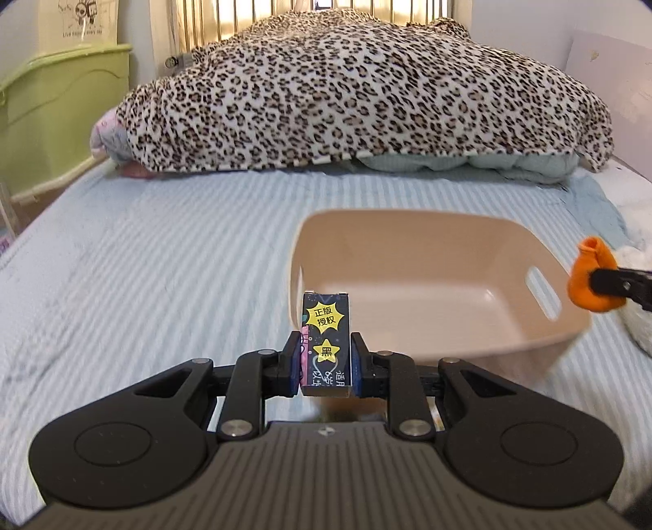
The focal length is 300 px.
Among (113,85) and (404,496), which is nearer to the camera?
(404,496)

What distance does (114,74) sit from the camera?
0.854 m

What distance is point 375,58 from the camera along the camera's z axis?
1.837ft

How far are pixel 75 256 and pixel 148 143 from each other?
353mm

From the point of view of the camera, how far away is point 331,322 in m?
0.133

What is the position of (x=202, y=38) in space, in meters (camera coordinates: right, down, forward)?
(-0.771, -1.404, 1.364)

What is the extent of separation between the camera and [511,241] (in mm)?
354

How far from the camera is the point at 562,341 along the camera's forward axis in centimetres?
19.8

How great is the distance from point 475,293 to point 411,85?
0.469 metres

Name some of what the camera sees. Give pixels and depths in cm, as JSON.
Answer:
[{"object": "blue striped sheet", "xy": [162, 265], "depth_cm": 43.7}, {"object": "leopard-print blanket", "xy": [346, 94], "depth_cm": 58.6}, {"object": "small dark box", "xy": [326, 342], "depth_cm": 12.8}, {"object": "beige plastic basket", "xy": [428, 326], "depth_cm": 36.0}, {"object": "orange toy", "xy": [581, 289], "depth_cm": 17.2}]

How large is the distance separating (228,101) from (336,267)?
52.6cm

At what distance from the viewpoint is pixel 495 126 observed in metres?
0.594

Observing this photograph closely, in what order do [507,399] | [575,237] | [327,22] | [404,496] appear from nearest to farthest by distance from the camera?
[404,496], [507,399], [575,237], [327,22]

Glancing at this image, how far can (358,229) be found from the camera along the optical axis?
0.360m

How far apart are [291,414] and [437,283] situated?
26.0cm

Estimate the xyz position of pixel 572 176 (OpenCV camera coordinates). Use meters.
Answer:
(0.754, -0.277, 0.681)

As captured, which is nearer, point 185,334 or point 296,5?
point 185,334

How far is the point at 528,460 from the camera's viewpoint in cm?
4.2
